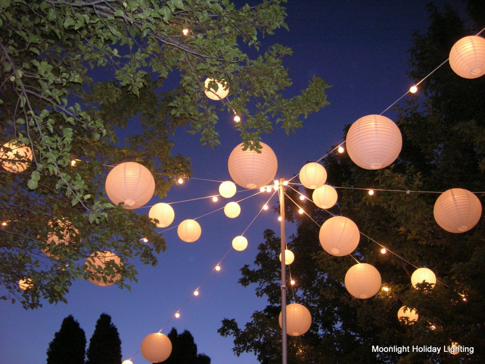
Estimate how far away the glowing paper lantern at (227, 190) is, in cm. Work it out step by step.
Edge pixels: (218, 189), (236, 189)
True span: about 31.4 cm
Apparent span = 236 - 218 = 18 px
Focal length: about 370 px
Distance from the camera = focal length * true span / apparent span = 370 * 31.4 / 18 = 645.4 cm
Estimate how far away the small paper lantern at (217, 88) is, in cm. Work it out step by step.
Edge pixels: (204, 89), (229, 89)
True span: about 25.2 cm
Apparent span = 229 - 204 = 25 px
Distance from the camera = focal length * true span / apparent span = 370 * 25.2 / 25 = 373.0 cm
